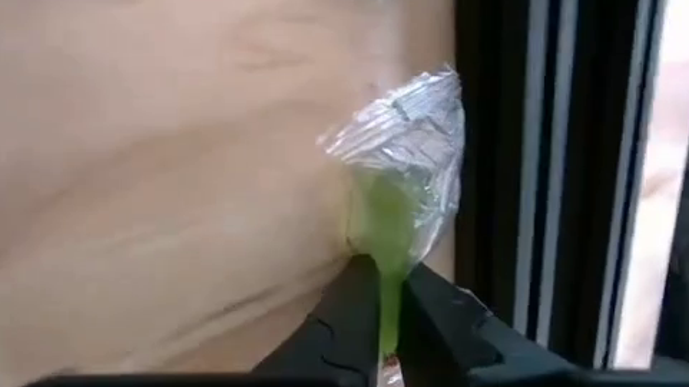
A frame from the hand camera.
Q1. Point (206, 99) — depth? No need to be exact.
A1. 3 inches

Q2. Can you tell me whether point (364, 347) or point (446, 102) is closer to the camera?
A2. point (364, 347)

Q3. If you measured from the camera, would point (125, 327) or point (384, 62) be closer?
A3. point (125, 327)

